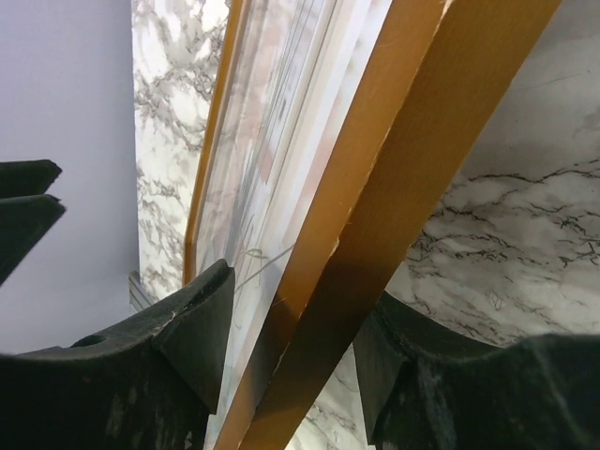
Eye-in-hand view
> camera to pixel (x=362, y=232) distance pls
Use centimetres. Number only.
8.9
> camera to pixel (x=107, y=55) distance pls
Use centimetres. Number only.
60.9
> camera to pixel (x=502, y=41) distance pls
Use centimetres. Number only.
6.8
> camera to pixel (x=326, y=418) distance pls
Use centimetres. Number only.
33.7
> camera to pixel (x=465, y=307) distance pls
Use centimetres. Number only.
22.2
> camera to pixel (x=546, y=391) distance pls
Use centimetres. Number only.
3.1
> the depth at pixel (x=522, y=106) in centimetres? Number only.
18.5
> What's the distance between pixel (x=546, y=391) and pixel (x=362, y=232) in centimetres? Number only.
6.0
